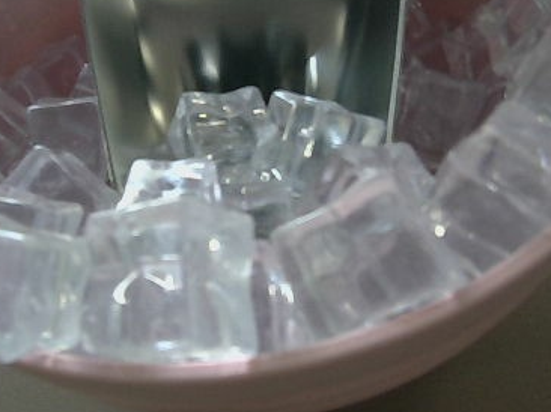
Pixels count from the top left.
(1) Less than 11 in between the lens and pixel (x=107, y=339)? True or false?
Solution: true
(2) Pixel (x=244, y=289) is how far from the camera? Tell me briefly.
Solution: 5.4 in or so.
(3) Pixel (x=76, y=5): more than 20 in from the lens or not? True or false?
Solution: false
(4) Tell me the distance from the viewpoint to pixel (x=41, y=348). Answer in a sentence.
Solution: It's about 5.2 in away.
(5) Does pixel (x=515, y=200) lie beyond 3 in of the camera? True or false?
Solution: true
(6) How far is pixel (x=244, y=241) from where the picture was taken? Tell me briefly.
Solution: 5.6 in.
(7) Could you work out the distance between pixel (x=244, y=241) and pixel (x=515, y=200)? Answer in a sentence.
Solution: It comes to 2.1 in.
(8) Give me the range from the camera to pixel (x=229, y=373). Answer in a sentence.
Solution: Pixel (x=229, y=373) sits about 4.8 in away.
